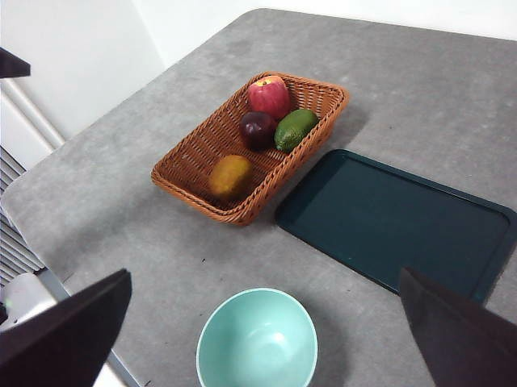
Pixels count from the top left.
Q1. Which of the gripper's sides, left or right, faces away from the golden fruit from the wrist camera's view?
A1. right

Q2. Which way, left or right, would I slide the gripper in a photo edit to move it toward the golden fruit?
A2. left

